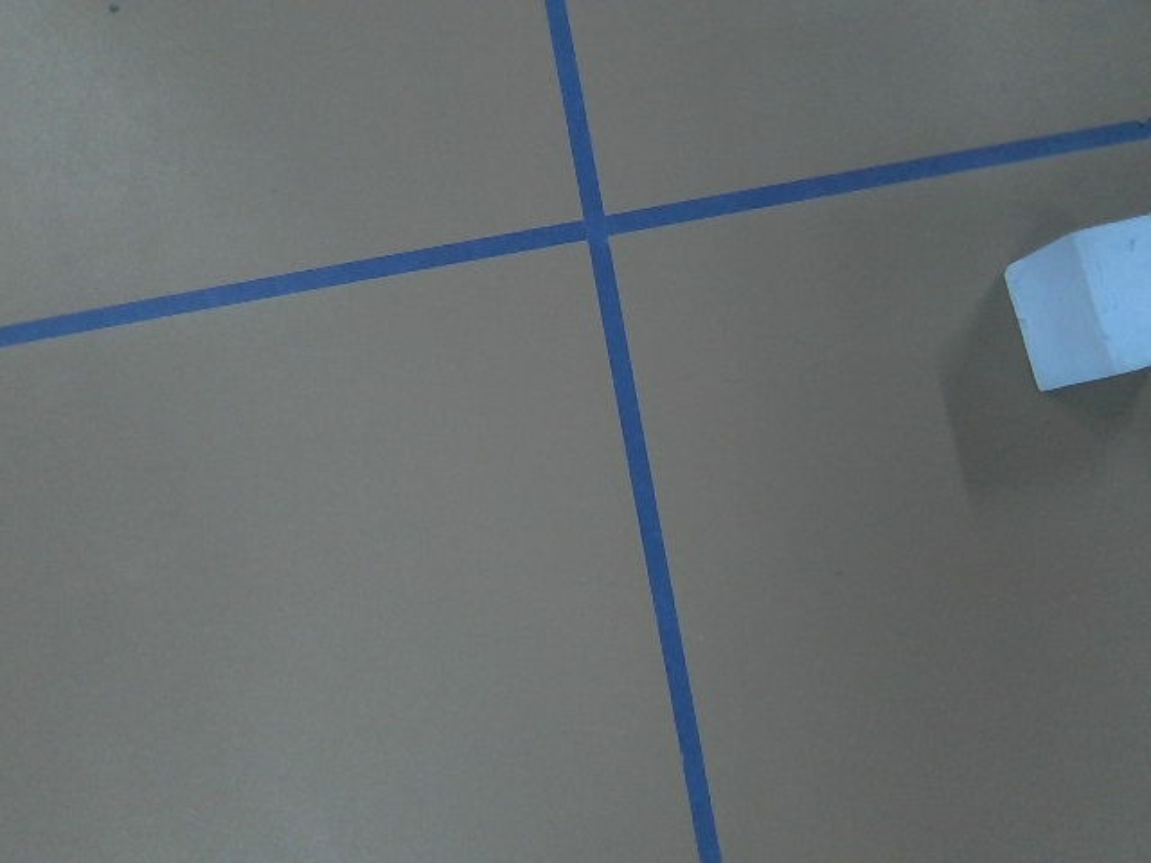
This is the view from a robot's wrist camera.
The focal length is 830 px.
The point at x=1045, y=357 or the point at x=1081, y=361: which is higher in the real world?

The point at x=1081, y=361 is higher.

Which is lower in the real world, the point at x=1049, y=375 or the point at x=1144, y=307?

The point at x=1049, y=375 is lower.

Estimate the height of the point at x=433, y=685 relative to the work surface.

Its height is 0.000 m.

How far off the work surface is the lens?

The camera is at 0.401 m.

